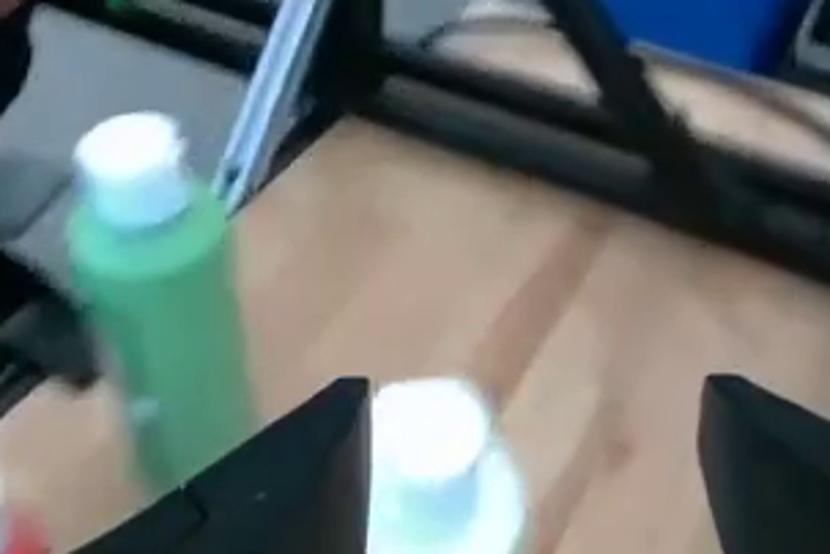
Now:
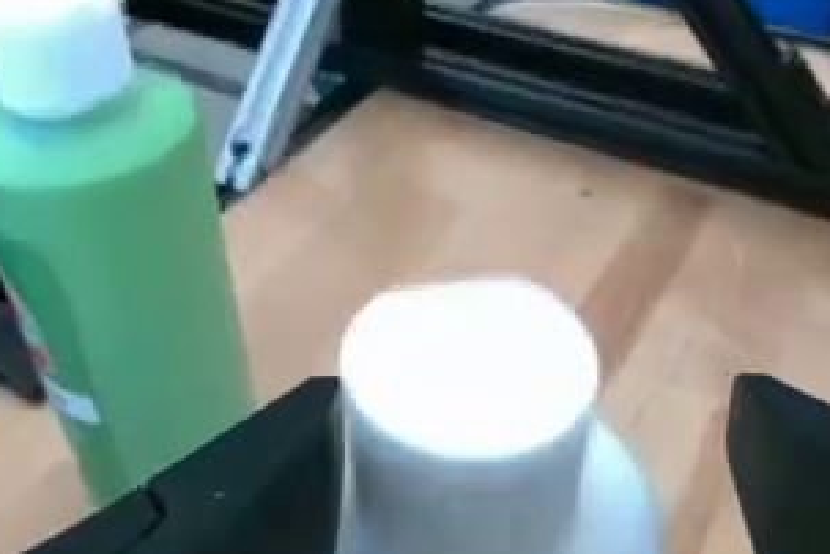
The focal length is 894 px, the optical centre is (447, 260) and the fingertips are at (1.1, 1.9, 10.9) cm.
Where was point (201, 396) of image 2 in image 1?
[229, 404]
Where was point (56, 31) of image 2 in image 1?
[148, 183]
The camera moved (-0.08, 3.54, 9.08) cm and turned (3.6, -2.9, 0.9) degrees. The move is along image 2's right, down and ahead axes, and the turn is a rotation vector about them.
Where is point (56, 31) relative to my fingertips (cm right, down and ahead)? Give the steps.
Same point in image 1: (148, 183)
Lens distortion: small
Corrected for the turn = (148, 183) rotated by (-3.6, 2.9, -0.9) degrees = (198, 244)
Disparity in y = 244 - 31 = 213 px
Pixels from centre = 244 - 260 = -16 px
Depth = (focal length * move down - pixels from centre * move ahead) / disparity = (894 * 3.54 - (-16) * 9.08) / 213 = (3164.76 - (-145.28)) / 213 = 3310.04 / 213 = 15.5 cm
Right of the camera = (x - centre x) * depth / focal length = (56 - 447) * 15.5 / 894 = -6.8 cm
Down from the camera = (y - centre y) * depth / focal length = (31 - 260) * 15.5 / 894 = -4.0 cm
Offset = (right, down, depth) - fingertips = (-6.8, -4.0, 15.5) - (1.1, 1.9, 10.9) = (-7.9, -5.9, 4.6) cm
Is that point where the fingertips would close? no
